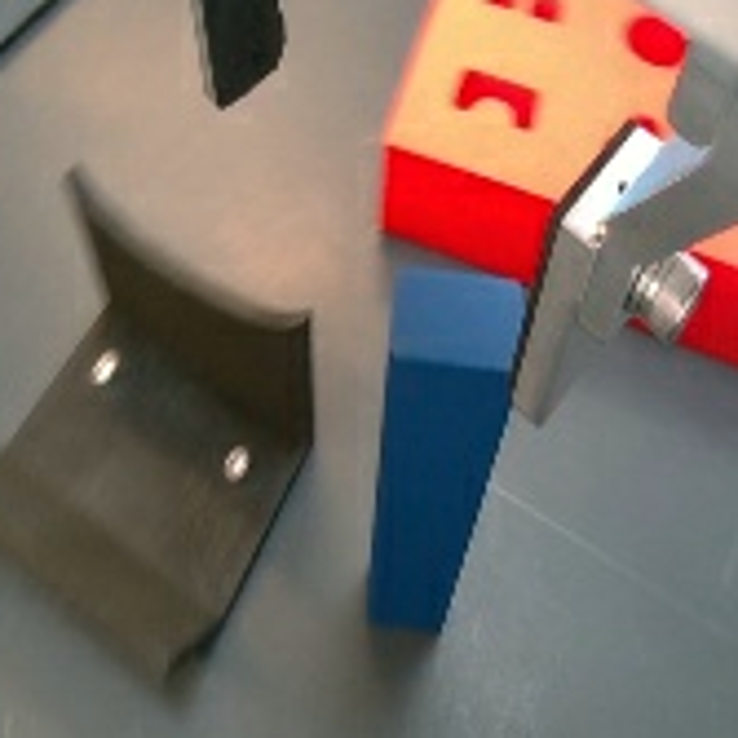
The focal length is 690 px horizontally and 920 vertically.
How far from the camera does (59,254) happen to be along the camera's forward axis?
1.190ft

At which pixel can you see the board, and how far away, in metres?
[581,90], 0.358 metres

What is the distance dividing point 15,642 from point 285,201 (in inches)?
8.36

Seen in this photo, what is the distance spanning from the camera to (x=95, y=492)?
0.300m

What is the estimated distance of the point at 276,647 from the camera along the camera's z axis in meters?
0.284

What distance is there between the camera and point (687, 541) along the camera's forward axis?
312 millimetres

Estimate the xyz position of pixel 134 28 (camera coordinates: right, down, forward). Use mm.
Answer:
(-155, -169, 444)

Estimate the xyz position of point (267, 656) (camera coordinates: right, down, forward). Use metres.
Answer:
(-0.042, 0.088, 0.282)

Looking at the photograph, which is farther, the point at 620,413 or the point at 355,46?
the point at 355,46

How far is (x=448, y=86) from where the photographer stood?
1.168 feet

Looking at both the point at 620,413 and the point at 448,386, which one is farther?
the point at 620,413

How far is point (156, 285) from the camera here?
0.299m

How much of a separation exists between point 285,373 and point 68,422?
4.26 inches

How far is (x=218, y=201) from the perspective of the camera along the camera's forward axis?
0.384m

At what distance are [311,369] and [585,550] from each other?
135mm

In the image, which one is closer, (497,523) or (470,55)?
(497,523)

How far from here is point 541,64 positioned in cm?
36.6

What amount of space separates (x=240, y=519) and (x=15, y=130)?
9.56 inches
